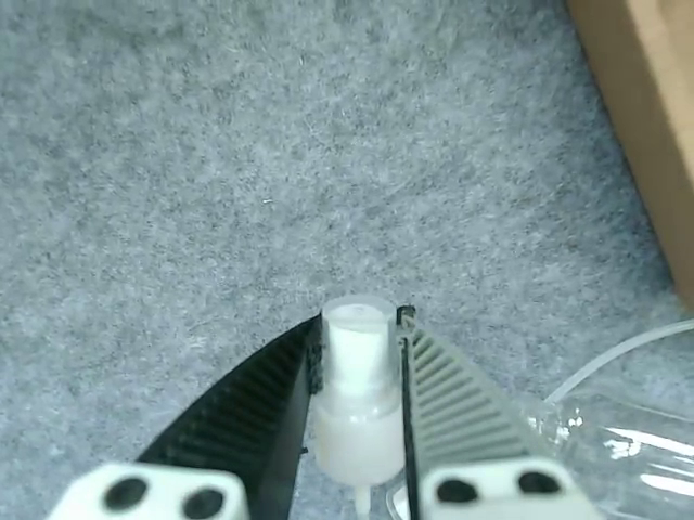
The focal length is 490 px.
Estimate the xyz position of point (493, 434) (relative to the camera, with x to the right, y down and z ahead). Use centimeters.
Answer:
(2.6, 3.1, 8.8)

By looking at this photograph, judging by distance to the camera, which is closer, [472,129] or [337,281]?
[472,129]

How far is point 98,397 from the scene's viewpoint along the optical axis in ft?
0.67

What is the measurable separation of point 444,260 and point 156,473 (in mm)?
115

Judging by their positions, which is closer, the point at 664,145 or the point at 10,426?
the point at 664,145

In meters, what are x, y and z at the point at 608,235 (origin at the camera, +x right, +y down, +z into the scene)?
(0.085, -0.008, 0.159)

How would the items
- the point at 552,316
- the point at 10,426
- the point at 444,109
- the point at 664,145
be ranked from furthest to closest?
the point at 10,426, the point at 552,316, the point at 444,109, the point at 664,145

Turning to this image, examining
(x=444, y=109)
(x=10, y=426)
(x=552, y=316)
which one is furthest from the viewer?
(x=10, y=426)

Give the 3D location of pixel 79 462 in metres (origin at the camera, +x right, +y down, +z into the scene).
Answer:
(-0.118, 0.090, 0.217)

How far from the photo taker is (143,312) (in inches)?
7.30

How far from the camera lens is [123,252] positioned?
177 mm

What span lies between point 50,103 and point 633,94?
0.562 ft

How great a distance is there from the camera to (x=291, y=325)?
0.598 ft

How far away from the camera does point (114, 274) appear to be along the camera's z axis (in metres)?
0.18

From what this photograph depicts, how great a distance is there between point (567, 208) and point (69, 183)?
167 mm

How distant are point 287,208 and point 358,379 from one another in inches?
2.65

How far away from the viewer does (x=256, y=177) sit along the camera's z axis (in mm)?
162

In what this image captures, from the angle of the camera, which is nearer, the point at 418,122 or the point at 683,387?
the point at 418,122

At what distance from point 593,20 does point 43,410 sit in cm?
24.2

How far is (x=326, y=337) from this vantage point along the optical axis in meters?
0.13

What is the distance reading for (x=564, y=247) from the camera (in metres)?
0.16

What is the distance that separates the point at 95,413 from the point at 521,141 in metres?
0.20

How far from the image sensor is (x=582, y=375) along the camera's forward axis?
0.589ft
